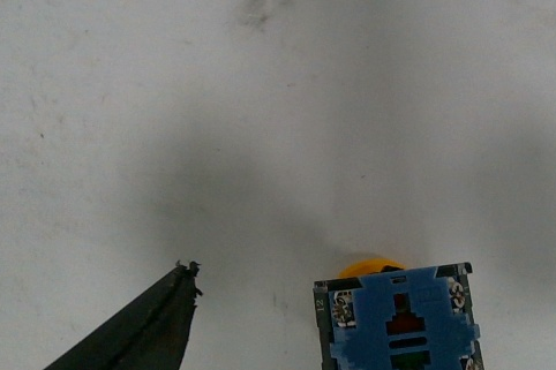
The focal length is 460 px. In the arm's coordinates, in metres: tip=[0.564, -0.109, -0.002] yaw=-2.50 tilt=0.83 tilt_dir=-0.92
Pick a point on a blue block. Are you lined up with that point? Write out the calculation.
Blue block: at (402, 345)
Where the gripper would land, going straight down: (373, 268)
Error right in the picture ~ 0.006 m
Error up in the picture ~ -0.016 m
Picture right, in the arm's axes = (cos(yaw), sin(yaw)) = (cos(-2.50), sin(-2.50)) = (-0.801, -0.598)
Picture up, in the arm's axes = (-sin(yaw), cos(yaw)) = (0.598, -0.801)
Move = error right * picture right + error up * picture up = 0.006 * (-0.801, -0.598) + (-0.016) * (0.598, -0.801) = (-0.014, 0.009) m
Goal = tip + move = (0.564, -0.109) + (-0.014, 0.009) = (0.550, -0.100) m
Length of the move = sqrt((-0.014)**2 + 0.009**2) = 0.017 m
Lined up (within 0.02 m)? 0.017 < 0.02, so yes
